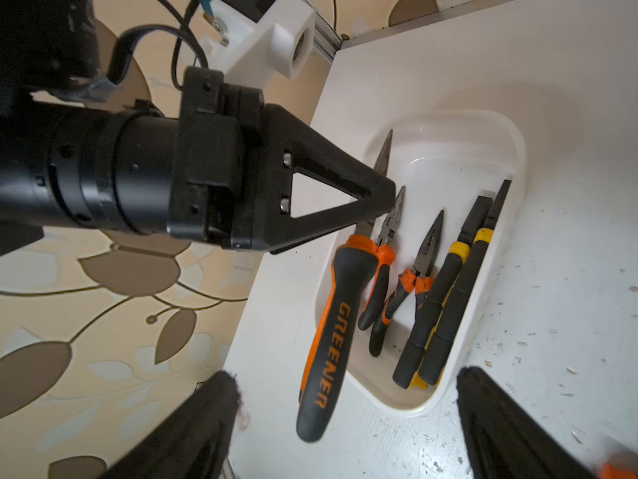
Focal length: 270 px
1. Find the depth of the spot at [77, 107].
Roughly 0.135 meters.
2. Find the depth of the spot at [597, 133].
Roughly 0.192 meters.
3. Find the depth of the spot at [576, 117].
Roughly 0.204 meters.
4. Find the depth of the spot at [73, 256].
Roughly 0.437 meters.
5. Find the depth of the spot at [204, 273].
Roughly 0.557 meters.
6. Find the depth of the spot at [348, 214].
Roughly 0.142 meters.
